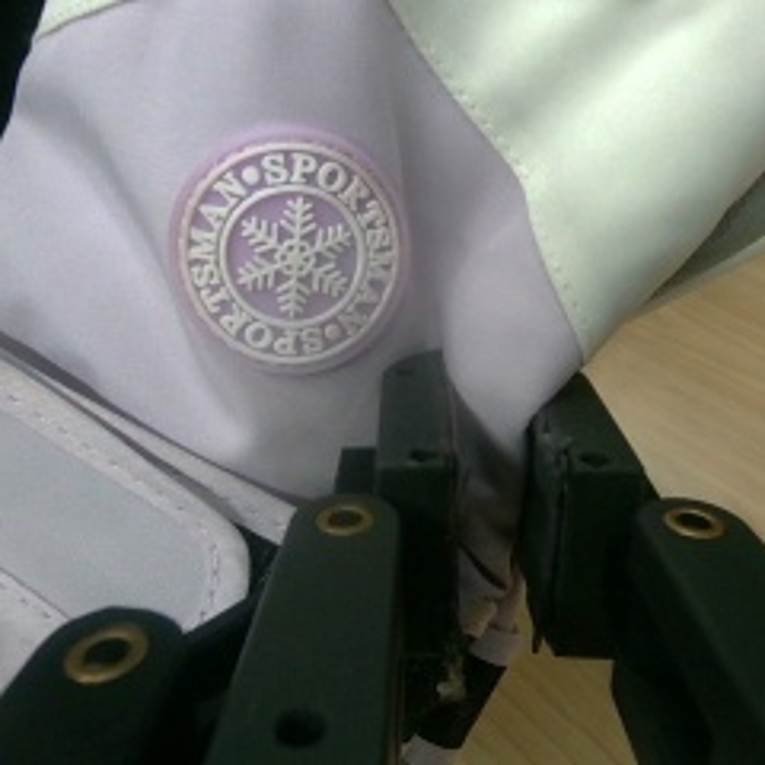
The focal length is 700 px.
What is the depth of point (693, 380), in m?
0.28
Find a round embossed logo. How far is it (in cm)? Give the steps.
Position in the image: (291, 262)
Edge pixels: (291, 141), (291, 368)
Size in pixels = 368 - 141 = 227 px
Real size: about 2.8 cm
Distance = focal length * real size / size in pixels = 700 * 2.8 / 227 = 8.6 cm
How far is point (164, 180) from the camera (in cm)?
8.6
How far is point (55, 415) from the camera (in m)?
0.09
